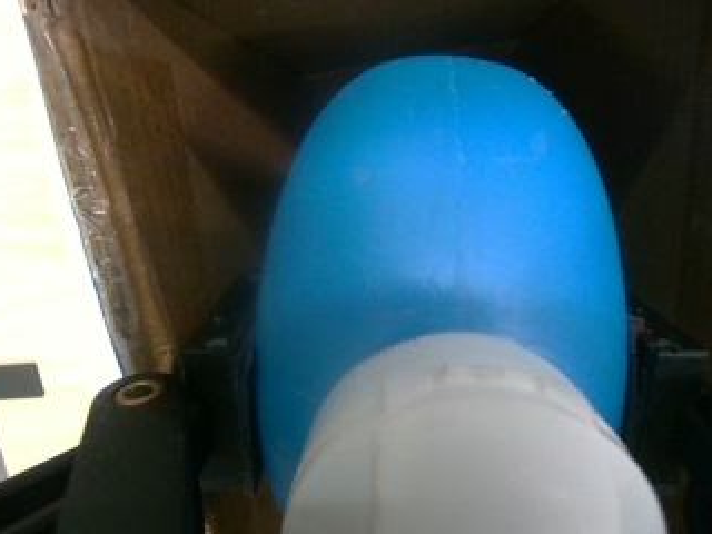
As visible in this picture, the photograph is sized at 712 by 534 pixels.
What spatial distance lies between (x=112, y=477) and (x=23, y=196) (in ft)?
0.848

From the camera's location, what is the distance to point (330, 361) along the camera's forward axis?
0.237 ft

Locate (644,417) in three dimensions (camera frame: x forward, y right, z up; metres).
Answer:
(0.074, 0.045, -0.024)

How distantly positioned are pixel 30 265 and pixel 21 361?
0.196 ft

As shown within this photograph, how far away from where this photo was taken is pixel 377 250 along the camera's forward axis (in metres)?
0.069

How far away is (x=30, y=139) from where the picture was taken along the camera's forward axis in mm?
249

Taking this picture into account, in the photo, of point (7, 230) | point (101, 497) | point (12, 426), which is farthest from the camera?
point (12, 426)

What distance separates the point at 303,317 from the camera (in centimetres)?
7.3

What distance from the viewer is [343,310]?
71 millimetres

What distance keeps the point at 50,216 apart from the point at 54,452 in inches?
5.76

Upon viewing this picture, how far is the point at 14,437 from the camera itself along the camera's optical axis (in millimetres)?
297

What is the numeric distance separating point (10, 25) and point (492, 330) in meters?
0.280

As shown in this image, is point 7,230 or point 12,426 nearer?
point 7,230

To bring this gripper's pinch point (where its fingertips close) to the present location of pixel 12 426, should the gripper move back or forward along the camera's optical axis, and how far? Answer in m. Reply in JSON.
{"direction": "forward", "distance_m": 0.183}

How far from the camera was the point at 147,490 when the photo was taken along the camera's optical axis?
0.176 ft

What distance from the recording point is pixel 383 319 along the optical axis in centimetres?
6.9

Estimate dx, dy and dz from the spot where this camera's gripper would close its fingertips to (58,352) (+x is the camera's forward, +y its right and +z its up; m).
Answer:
(0.167, -0.184, -0.042)

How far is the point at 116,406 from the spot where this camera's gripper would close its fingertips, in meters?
0.067

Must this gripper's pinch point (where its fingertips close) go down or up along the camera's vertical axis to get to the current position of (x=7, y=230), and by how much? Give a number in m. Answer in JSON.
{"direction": "up", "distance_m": 0.027}

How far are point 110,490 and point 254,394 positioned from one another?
29mm

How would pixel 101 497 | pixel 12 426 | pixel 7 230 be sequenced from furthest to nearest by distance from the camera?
pixel 12 426 > pixel 7 230 > pixel 101 497

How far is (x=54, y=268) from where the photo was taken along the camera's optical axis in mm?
267

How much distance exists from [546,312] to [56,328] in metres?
0.286

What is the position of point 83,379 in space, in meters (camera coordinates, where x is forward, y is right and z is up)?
(0.282, -0.157, -0.065)

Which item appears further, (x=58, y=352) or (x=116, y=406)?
(x=58, y=352)

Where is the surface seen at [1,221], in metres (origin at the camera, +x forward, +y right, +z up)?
(0.263, -0.191, 0.025)
